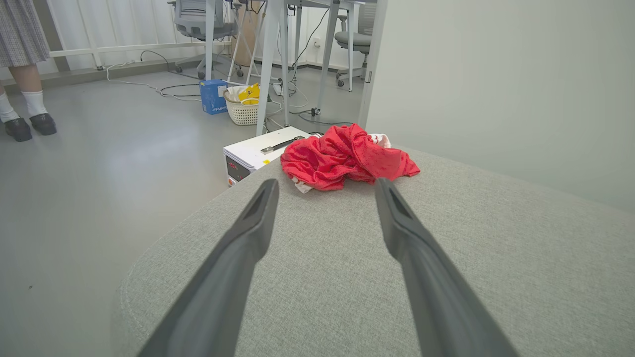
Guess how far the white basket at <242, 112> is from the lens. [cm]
142.0
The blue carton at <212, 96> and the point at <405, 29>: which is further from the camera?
blue carton at <212, 96>
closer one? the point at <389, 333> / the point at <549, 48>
point at <389, 333>
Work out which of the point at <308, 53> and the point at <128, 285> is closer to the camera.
point at <128, 285>
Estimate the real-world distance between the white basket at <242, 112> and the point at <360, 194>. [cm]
123.8
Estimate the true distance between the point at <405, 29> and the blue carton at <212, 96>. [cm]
125.7
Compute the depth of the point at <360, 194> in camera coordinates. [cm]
35.1
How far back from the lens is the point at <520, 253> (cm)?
26.6
